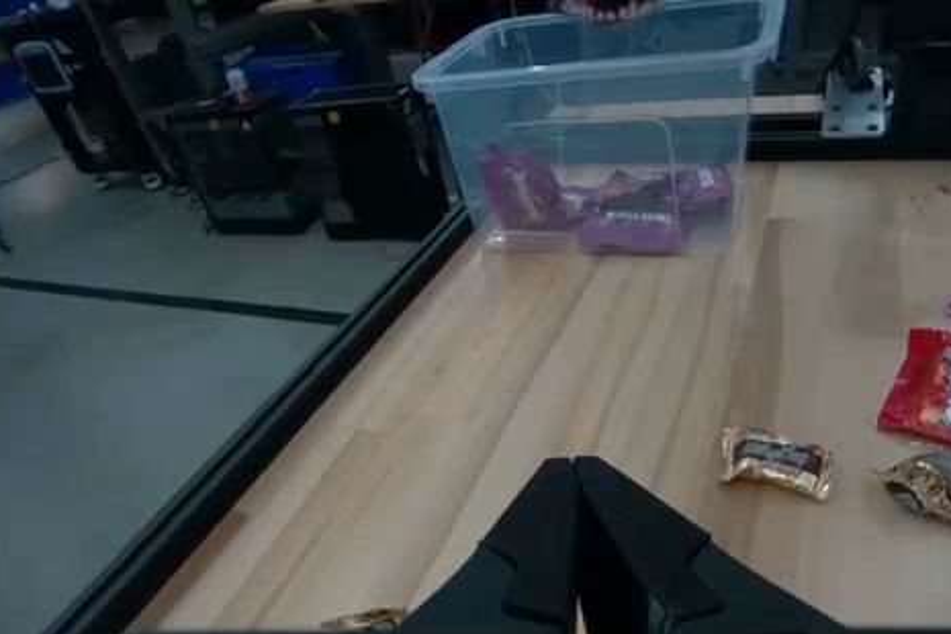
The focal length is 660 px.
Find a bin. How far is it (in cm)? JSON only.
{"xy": [590, 105], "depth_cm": 45.5}
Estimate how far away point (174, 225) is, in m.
3.209
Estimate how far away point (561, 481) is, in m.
0.095
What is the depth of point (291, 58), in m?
2.931
